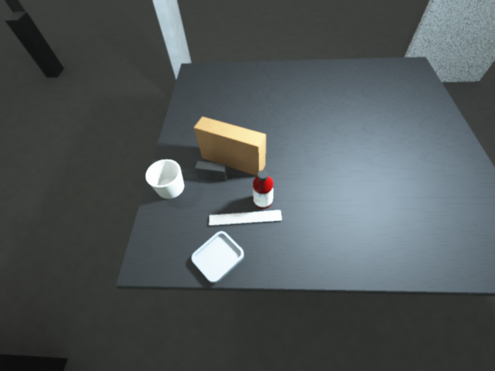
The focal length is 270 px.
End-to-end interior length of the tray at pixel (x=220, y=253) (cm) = 11
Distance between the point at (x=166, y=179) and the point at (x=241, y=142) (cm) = 31
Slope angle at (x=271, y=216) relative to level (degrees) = 1
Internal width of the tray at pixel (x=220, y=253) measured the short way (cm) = 10
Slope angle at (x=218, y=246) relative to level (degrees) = 0
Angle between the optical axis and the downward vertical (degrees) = 35
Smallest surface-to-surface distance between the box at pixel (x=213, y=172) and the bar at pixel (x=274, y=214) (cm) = 13
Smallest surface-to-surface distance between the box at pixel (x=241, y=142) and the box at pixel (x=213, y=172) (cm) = 3
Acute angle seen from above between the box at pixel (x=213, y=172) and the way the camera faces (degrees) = 76
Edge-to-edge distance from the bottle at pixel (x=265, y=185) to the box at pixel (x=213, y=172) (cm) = 12
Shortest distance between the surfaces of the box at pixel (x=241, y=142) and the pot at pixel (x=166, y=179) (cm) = 11
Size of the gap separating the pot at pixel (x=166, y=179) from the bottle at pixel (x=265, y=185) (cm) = 24
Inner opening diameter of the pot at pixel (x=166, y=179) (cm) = 10
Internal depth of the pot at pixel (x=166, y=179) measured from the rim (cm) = 8
